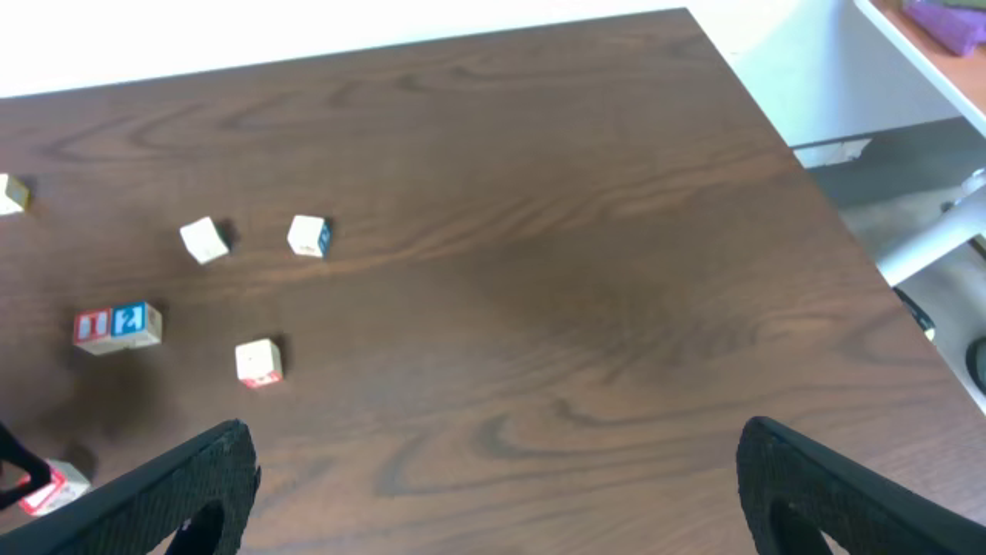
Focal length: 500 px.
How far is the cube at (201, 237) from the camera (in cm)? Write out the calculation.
Actual size ≈ 4.0 cm
Endpoints: (194, 222), (212, 258)
Size in the image = √((212 - 194)² + (258 - 222)²) = 40 px
Depth = focal length × actual size / size in the image = 500 × 4.0 / 40 = 50.0 cm
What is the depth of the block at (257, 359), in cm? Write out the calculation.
Actual size ≈ 4.2 cm
Endpoints: (254, 340), (262, 386)
Size in the image = √((262 - 254)² + (386 - 340)²) = 47 px
Depth = focal length × actual size / size in the image = 500 × 4.2 / 47 = 44.7 cm
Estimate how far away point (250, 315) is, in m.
0.495
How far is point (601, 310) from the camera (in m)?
0.515
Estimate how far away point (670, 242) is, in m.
0.559
